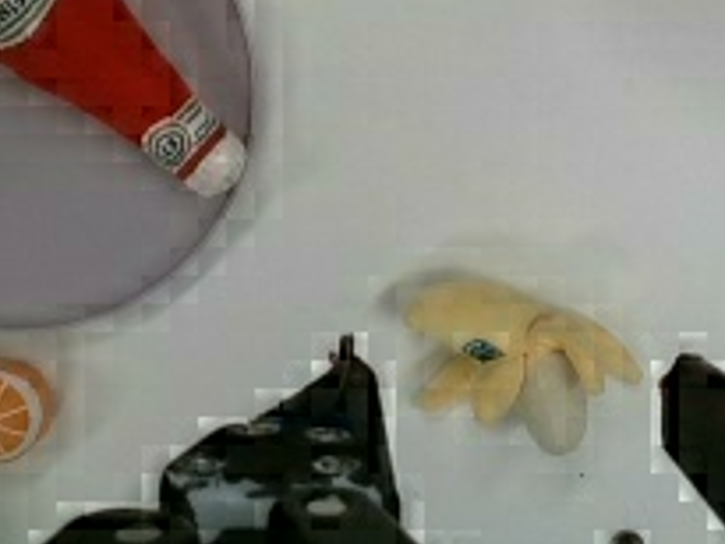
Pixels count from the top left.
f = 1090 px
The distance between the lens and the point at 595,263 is 59.3 cm.
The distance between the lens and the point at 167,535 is 10.5 cm.
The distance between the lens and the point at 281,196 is 58.2 cm.
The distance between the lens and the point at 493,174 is 58.9 cm.
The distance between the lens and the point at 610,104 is 59.2 cm.
